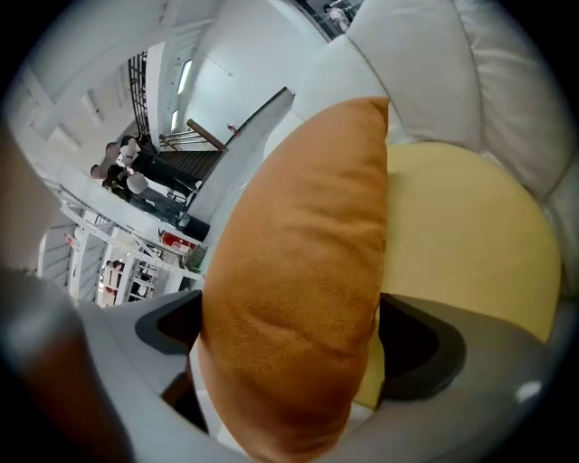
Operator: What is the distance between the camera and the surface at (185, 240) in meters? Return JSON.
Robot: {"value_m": 1.18}
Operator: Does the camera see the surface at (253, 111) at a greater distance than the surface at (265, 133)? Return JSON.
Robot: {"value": true}
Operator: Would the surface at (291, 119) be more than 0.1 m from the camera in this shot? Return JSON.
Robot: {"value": true}
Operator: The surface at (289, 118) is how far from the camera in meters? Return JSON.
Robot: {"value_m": 0.25}
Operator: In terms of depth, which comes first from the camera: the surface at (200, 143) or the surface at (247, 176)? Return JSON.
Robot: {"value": "surface at (247, 176)"}
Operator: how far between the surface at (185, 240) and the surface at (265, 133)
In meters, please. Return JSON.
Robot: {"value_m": 1.96}
